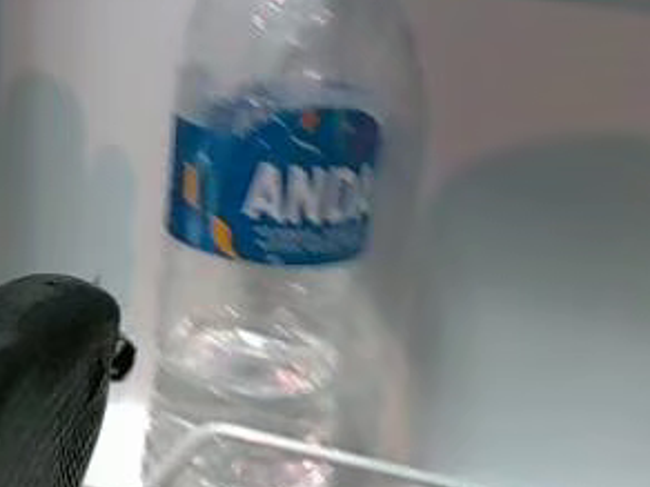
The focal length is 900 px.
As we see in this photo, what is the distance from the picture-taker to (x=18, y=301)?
3.35 inches

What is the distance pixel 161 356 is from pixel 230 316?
0.03 meters

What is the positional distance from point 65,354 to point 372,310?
205mm

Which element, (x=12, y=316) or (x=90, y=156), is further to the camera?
(x=90, y=156)

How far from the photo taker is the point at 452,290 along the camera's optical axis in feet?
0.91

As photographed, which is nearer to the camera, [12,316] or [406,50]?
[12,316]

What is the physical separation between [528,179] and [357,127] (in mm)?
52

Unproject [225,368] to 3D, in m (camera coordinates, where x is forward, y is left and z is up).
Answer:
(0.263, 0.029, -0.036)

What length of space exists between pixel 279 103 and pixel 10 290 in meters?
0.16

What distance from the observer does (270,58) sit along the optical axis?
24.1 cm

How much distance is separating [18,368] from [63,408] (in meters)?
0.01

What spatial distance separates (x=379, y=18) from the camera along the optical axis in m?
0.25

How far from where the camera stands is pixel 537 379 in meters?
0.28

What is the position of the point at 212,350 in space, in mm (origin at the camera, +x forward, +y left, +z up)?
(259, 32, -31)

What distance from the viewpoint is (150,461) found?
0.924 ft

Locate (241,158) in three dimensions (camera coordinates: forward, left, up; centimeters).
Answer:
(23.7, 2.2, 2.2)

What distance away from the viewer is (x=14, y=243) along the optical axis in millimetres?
330

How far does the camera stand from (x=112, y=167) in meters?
0.30

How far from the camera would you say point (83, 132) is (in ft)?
0.99
